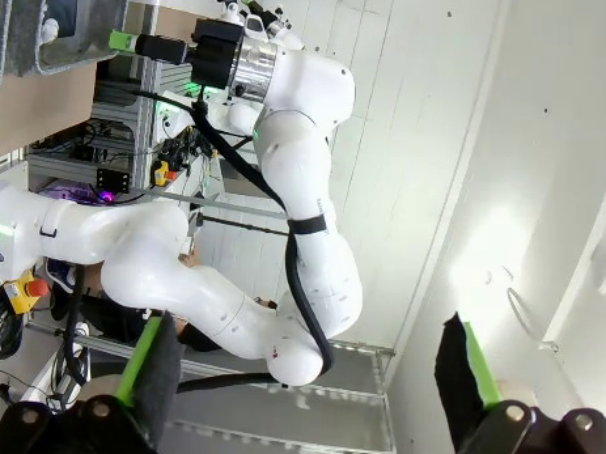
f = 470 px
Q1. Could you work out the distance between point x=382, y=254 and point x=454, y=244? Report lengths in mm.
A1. 693 millimetres

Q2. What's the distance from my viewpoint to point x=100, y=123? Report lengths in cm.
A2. 216.5 centimetres

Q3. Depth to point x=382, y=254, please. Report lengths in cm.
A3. 414.1 centimetres

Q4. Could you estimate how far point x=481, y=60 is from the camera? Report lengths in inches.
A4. 135.9 inches

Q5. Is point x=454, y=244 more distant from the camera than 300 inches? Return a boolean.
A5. False

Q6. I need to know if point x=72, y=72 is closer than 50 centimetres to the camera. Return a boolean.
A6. False

